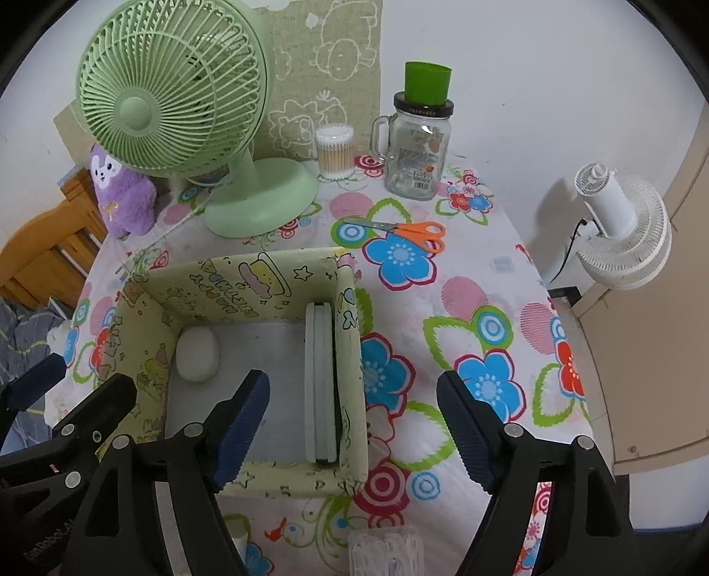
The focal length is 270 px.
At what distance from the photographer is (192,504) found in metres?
0.043

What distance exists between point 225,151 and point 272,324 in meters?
0.174

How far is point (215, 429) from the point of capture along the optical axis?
7.0 cm

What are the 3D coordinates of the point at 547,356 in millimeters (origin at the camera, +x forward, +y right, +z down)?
(233, 209, 57)

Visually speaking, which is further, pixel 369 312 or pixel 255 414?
pixel 369 312

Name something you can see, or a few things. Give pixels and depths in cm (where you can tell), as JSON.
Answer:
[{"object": "cotton-swab tub", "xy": [335, 151], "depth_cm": 33.7}, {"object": "green cup", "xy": [427, 84], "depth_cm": 21.4}, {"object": "clear plastic box", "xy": [386, 550]}, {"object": "flat grey-blue case", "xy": [320, 386], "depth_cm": 18.3}, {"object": "purple plush", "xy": [122, 195]}, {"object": "white fan", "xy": [621, 222]}]

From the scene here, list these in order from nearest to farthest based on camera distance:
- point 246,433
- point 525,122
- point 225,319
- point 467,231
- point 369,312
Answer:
point 246,433
point 225,319
point 369,312
point 467,231
point 525,122

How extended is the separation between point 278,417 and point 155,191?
0.397m

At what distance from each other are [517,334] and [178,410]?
0.351 metres

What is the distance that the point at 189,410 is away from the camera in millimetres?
210

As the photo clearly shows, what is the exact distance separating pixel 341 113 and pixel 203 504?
46.7 cm

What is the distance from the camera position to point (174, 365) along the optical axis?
9.06 inches

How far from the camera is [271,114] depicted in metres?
0.339

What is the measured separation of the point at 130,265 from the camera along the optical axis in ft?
1.041

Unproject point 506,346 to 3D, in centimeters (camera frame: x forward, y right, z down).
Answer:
(24.3, 15.6, 4.4)

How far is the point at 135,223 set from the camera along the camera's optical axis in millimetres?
329

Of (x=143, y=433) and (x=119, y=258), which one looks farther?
(x=119, y=258)

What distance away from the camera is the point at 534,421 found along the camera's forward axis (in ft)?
0.663
